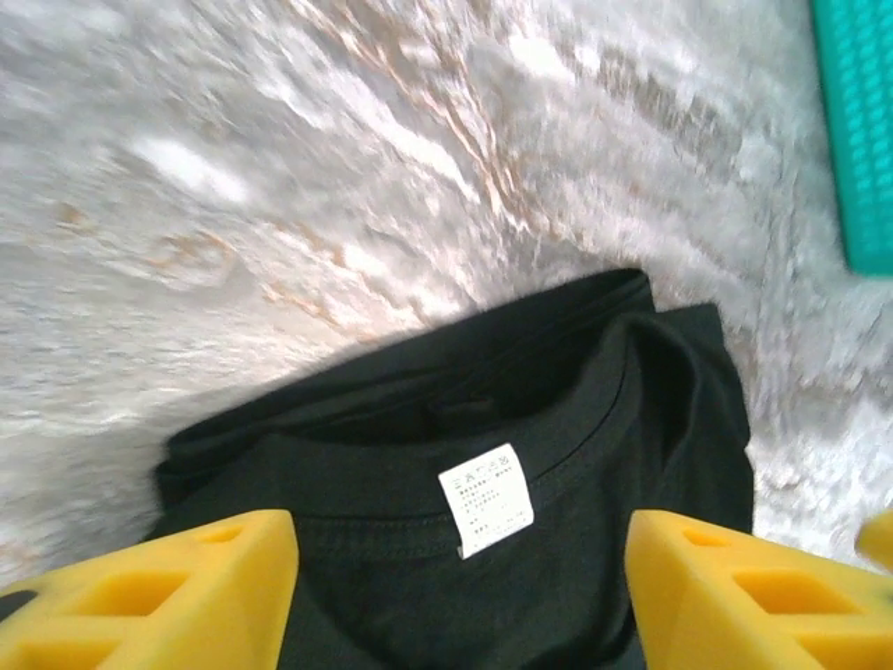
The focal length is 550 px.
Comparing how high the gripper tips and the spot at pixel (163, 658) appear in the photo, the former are higher.
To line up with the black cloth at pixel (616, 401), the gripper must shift right.
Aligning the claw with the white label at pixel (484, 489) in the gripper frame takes 0.007 m to the right and 0.041 m down.
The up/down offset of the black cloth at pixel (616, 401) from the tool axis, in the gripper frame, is 0.031 m down.
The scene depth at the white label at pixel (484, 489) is 0.164 m.
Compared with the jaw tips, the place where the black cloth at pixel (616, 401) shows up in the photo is higher.
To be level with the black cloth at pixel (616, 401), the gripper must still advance 0.094 m.
